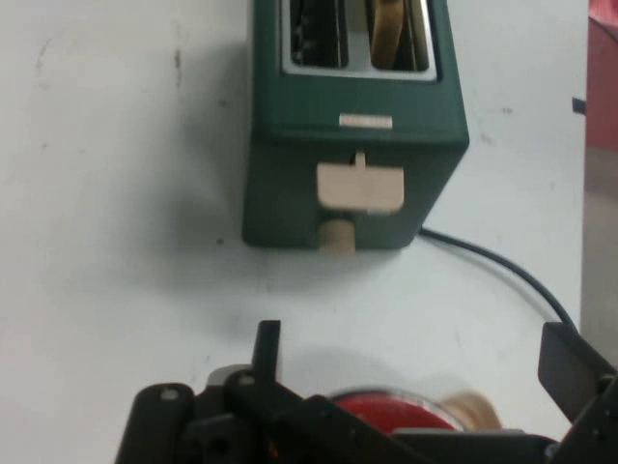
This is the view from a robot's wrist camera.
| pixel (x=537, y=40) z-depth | 59.0 cm |
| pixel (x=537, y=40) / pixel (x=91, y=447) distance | 53.8 cm |
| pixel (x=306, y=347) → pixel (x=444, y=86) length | 20.7 cm |
